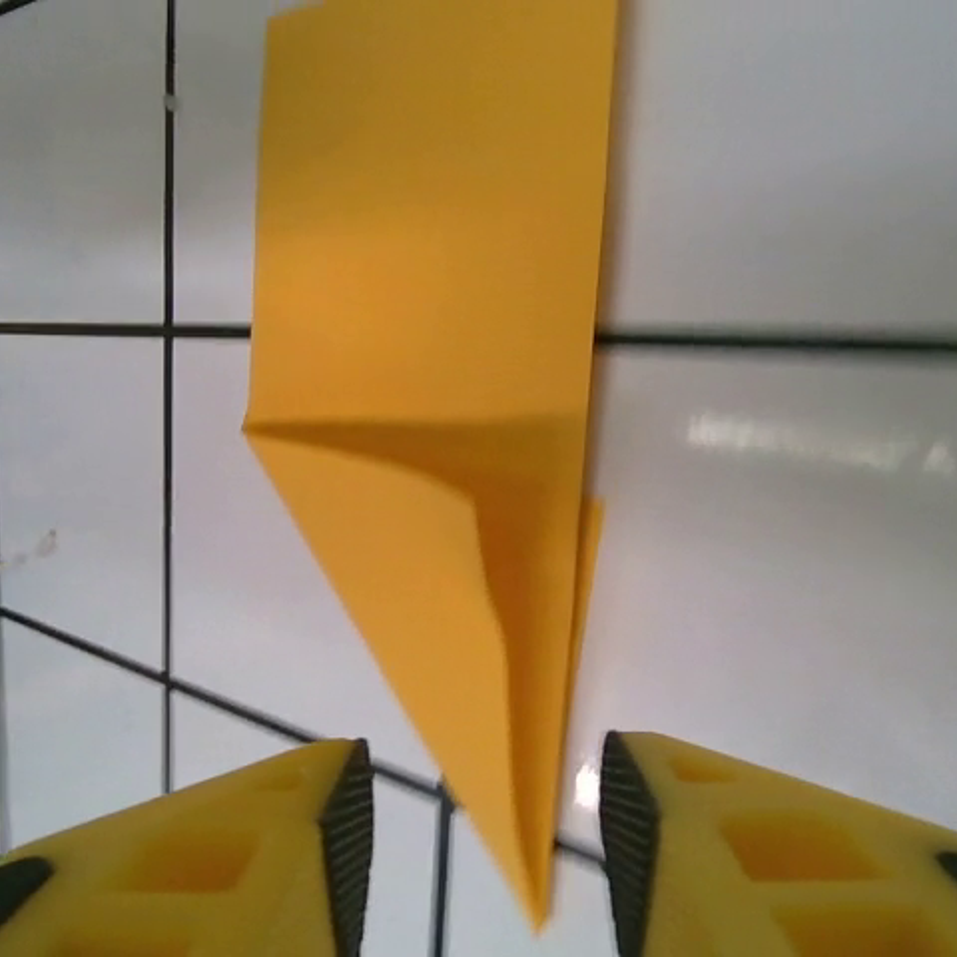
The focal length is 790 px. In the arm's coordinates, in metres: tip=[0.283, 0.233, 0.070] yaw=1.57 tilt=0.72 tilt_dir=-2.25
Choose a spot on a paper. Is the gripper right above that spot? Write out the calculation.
Paper: at (433, 300)
Where the gripper would land: (670, 665)
Gap right in the image ~ -0.049 m
Gap up in the image ~ 0.071 m
Image right, in the arm's axes = (cos(yaw), sin(yaw)) = (cos(1.57), sin(1.57)) = (0.001, 1.000)
Image up, in the arm's axes = (-sin(yaw), cos(yaw)) = (-1.000, 0.001)
Move = gap right * image right + gap up * image up = -0.049 * (0.001, 1.000) + 0.071 * (-1.000, 0.001) = (-0.071, -0.049) m
Goal = tip + move = (0.283, 0.233) + (-0.071, -0.049) = (0.212, 0.184) m
Distance to move = sqrt((-0.071)**2 + (-0.049)**2) = 0.086 m
Lined up (within 0.02 m)? 0.086 >= 0.02, so no
